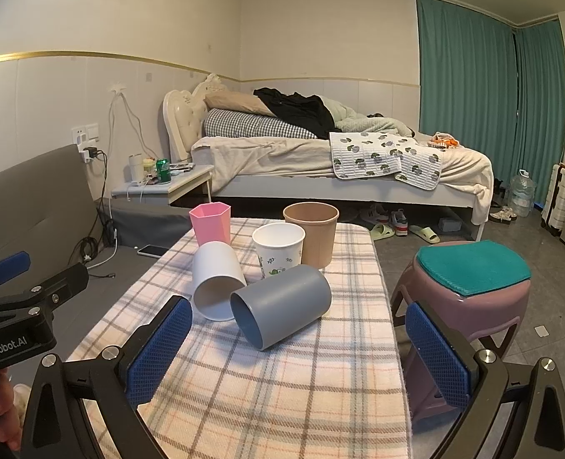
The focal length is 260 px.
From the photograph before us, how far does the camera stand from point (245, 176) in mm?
1518

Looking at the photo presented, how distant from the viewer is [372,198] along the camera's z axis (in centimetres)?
143.5

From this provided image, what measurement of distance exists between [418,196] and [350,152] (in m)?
0.491

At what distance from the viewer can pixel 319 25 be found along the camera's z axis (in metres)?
2.221

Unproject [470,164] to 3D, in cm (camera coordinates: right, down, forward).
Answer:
(113.8, -39.7, 122.1)

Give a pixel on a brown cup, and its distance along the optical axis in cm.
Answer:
[311,232], 38.1 cm

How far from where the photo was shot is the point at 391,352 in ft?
0.809

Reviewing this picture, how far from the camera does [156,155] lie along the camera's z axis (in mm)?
1454

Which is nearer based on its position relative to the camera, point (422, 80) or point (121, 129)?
point (121, 129)

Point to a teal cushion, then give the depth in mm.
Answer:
(471,274), 420 mm

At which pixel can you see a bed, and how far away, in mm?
(272, 161), 1481 mm

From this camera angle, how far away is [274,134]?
5.088 feet

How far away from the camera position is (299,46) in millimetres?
2372

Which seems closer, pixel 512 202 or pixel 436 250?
pixel 436 250

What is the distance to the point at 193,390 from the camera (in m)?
0.214

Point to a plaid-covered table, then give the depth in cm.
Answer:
[279,395], 21.2 cm

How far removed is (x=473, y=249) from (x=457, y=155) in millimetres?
1077

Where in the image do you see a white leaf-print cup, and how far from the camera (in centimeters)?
(279, 248), 32.3 centimeters

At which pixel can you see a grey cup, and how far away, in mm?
[283, 305], 256 mm

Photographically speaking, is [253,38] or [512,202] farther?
[253,38]

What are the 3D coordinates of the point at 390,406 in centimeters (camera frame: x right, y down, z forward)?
(9.9, 16.9, 18.5)

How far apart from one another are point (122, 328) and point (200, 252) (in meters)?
0.160

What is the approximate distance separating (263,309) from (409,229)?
1626 millimetres
